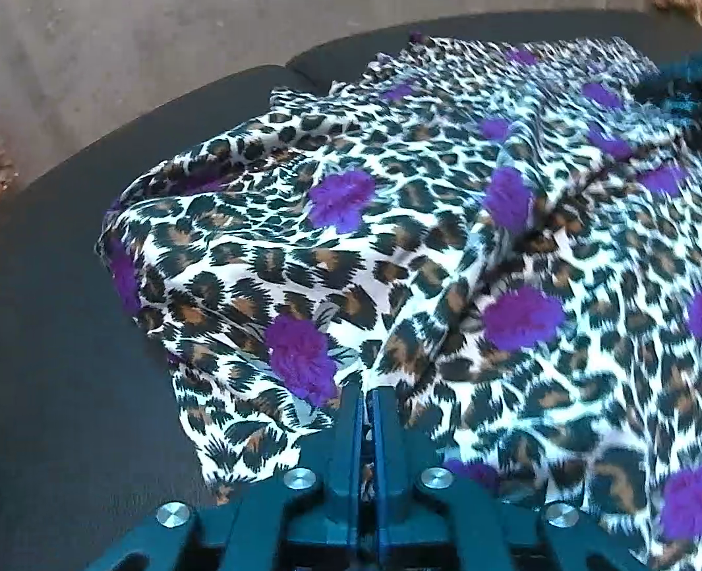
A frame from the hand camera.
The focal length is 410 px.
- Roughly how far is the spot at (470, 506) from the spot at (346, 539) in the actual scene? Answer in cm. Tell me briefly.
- The spot at (470, 506) and the spot at (346, 539) sit about 2.4 centimetres from each other.
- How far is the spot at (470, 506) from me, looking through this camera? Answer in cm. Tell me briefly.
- The range from the camera to the spot at (470, 506) is 6.7 centimetres.
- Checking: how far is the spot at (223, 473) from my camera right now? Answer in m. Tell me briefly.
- The camera is separated from the spot at (223, 473) by 0.127 metres.
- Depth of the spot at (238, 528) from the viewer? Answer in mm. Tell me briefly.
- The z-distance from the camera to the spot at (238, 528) is 63 millimetres.
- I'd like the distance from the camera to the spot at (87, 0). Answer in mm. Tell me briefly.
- Looking through the camera, the spot at (87, 0) is about 351 millimetres away.
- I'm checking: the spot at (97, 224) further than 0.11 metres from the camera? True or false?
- true
